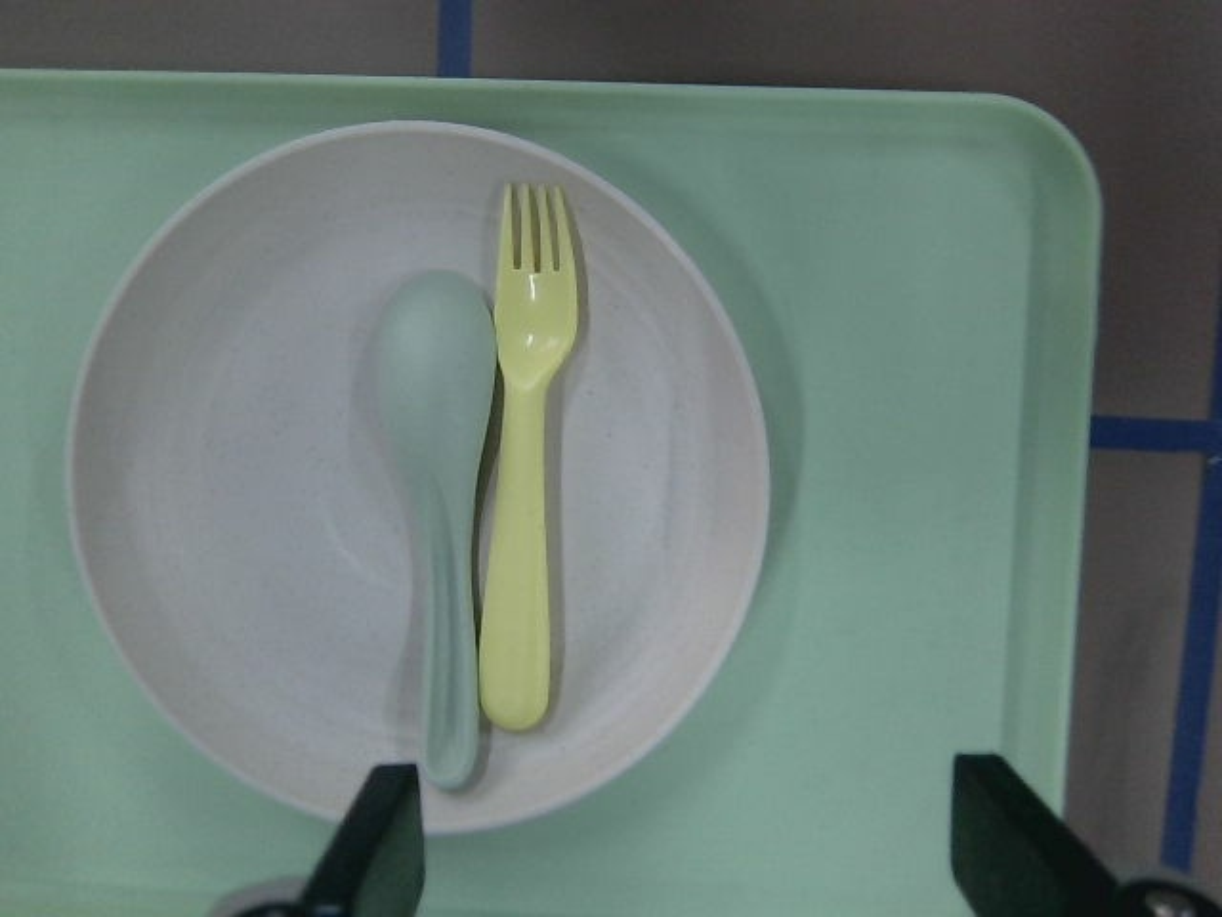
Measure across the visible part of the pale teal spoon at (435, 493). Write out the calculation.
Actual span ≈ 15.7 cm
Edge pixels: (435, 272), (435, 784)
Span in the image = 784 - 272 = 512 px
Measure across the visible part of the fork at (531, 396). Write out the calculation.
Actual span ≈ 16.1 cm
Edge pixels: (518, 730), (540, 188)
Span in the image = sqrt((540 - 518)^2 + (730 - 188)^2) = 542 px
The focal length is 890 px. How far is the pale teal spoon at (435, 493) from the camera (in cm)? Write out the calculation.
Depth = focal length * actual span / span in the image = 890 * 15.7 / 512 = 27.3 cm
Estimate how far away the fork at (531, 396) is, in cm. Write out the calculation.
Depth = focal length * actual span / span in the image = 890 * 16.1 / 542 = 26.4 cm
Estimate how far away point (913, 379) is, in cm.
26.8
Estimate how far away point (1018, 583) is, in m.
0.270
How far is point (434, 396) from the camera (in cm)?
26.9
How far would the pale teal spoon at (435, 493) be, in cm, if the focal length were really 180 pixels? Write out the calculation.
Depth = focal length * actual span / span in the image = 180 * 15.7 / 512 = 5.5 cm
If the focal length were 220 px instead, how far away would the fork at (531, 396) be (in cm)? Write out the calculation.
Depth = focal length * actual span / span in the image = 220 * 16.1 / 542 = 6.5 cm
